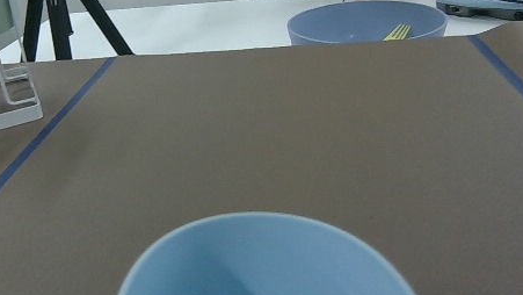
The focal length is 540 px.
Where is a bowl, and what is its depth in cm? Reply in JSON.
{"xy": [362, 20], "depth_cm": 76.7}
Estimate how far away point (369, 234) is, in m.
0.300
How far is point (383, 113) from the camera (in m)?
0.432
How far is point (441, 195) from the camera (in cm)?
32.5
